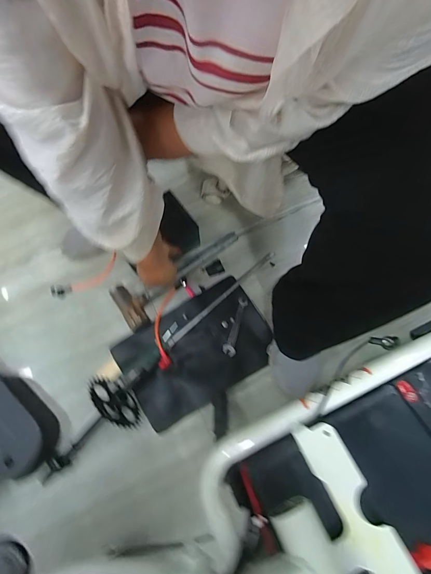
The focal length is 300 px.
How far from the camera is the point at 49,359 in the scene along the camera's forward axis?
0.599m

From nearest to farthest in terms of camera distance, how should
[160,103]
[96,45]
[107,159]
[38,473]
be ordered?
1. [96,45]
2. [107,159]
3. [160,103]
4. [38,473]

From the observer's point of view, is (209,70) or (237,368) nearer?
(209,70)

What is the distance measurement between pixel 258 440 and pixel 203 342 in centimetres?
28.0

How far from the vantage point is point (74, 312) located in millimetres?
632

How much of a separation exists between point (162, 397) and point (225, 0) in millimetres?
562

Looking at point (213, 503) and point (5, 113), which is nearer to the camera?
point (5, 113)

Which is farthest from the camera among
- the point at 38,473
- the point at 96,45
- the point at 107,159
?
the point at 38,473

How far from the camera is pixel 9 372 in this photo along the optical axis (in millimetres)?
590

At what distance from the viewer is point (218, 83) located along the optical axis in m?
0.215

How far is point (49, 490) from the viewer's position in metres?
0.533

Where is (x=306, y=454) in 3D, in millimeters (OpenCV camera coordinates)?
(97, 179, 322)

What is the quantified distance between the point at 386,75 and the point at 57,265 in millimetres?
663

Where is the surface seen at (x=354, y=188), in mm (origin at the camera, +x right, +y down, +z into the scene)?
(181, -128, 392)

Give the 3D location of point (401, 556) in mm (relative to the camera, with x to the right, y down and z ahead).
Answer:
(171, 249, 279)

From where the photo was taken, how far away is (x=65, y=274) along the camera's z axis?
668mm

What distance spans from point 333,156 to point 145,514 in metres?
0.658

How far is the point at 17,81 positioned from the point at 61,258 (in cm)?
51.6

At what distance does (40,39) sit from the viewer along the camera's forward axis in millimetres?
189

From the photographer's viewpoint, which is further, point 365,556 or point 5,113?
point 365,556

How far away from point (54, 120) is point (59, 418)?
1.746 ft

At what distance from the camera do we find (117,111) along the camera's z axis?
0.887 ft

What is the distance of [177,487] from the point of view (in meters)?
0.543
